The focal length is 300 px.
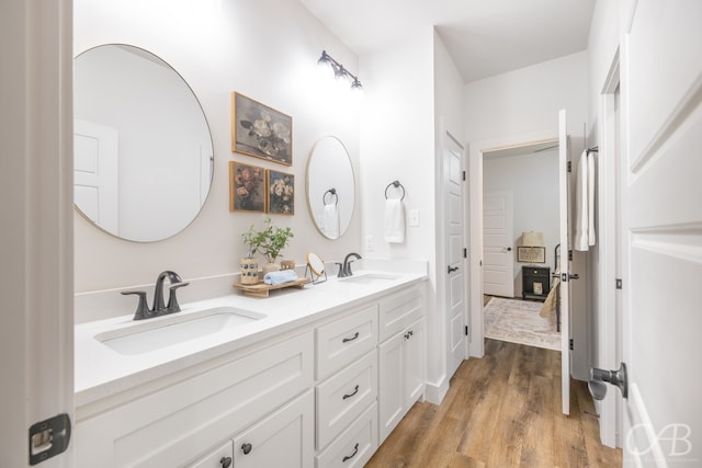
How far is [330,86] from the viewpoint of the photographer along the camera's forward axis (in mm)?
2227

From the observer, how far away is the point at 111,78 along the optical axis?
115 cm

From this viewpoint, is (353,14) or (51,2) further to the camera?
(353,14)

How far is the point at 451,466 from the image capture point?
1565 mm

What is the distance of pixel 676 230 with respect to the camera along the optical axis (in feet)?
1.22

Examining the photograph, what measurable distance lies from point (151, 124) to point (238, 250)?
26.5 inches

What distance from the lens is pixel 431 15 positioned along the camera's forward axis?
2102 millimetres

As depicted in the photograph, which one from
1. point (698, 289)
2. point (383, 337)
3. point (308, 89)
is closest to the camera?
point (698, 289)

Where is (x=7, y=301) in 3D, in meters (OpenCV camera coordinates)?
(-0.41, 0.08, 0.36)

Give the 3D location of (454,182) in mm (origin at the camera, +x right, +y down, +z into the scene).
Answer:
(914, -455, 2666)

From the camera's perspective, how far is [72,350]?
429mm

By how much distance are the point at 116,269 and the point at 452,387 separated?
2348mm

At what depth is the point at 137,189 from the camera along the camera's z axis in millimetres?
1211

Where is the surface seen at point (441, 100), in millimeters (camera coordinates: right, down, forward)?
(707, -1046, 2363)

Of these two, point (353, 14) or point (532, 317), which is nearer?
point (353, 14)

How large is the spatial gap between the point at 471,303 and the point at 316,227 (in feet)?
5.99

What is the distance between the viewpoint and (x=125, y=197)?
1.17m

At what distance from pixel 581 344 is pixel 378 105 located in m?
2.57

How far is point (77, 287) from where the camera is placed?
103 centimetres

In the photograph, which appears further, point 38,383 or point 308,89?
point 308,89

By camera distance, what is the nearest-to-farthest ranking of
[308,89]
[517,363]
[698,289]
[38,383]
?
[698,289] → [38,383] → [308,89] → [517,363]

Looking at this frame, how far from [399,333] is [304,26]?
6.86ft

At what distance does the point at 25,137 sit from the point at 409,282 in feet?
5.84
